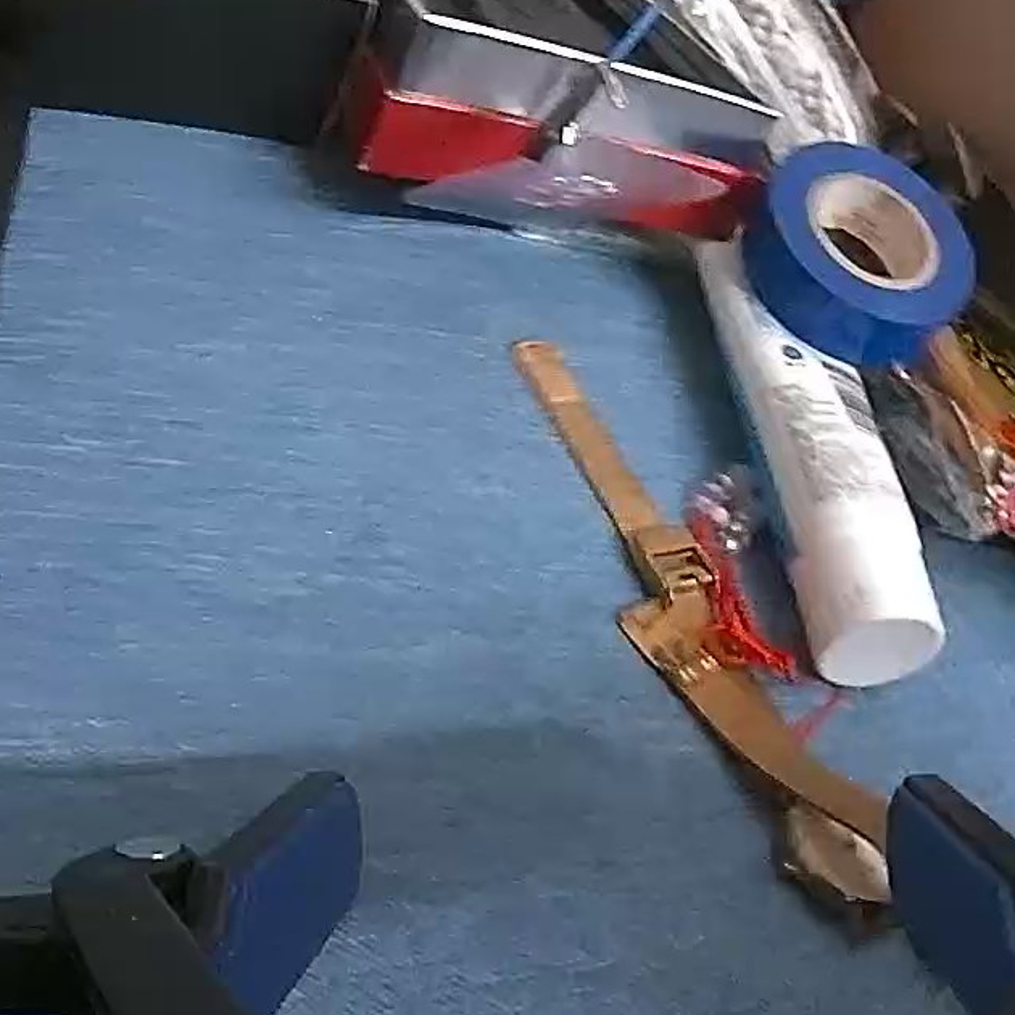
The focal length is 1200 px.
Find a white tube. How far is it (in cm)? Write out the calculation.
Pixel: (843, 522)
Edges: (762, 472), (879, 436)
Apparent size = √((879 − 762)² + (472 − 436)²) = 122 px
True size ≈ 2.7 cm
Depth = focal length × true size / apparent size = 1200 × 2.7 / 122 = 26.6 cm
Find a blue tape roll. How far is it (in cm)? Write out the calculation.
Pixel: (833, 260)
Edges: (762, 197), (957, 317)
Apparent size = √((957 − 762)² + (317 − 197)²) = 229 px
True size ≈ 5.5 cm
Depth = focal length × true size / apparent size = 1200 × 5.5 / 229 = 28.8 cm
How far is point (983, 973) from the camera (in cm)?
10.9
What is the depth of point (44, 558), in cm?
17.0
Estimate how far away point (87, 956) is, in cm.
7.8
